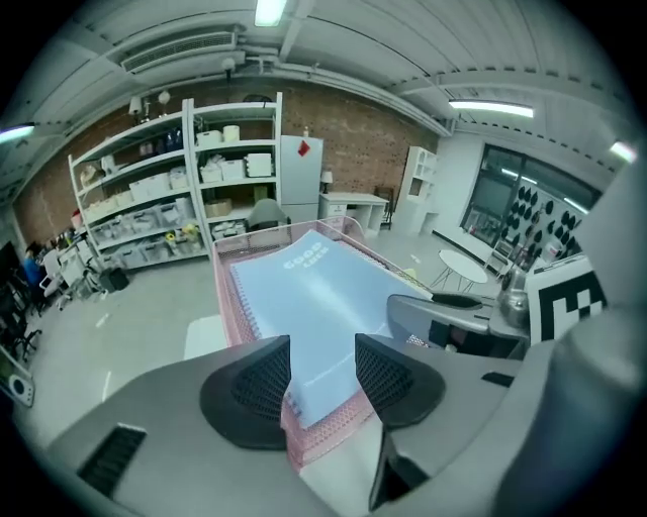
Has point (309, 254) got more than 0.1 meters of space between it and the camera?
yes
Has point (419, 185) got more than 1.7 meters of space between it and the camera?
yes
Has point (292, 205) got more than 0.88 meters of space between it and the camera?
yes
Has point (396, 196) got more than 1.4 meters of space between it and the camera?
yes
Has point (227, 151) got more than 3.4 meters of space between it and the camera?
no
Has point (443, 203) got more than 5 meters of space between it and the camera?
no
